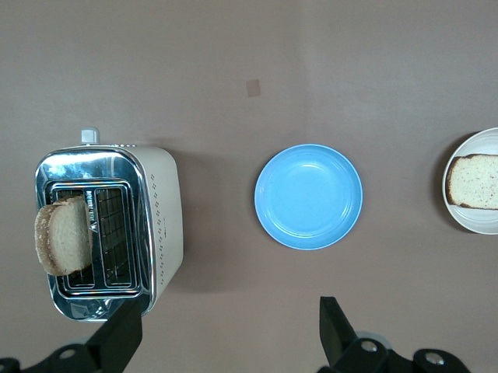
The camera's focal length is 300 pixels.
For the toaster at 159,224, what's the left/right correction for the gripper? Answer in a sentence. The side offset from the fingertips to the toaster at 159,224 works out to 12.5 centimeters to the left.
Teleop check — nudging the hand 20 centimeters forward, would it still be short of the toaster at 159,224? Write 1 for yes and 0 for no. 1
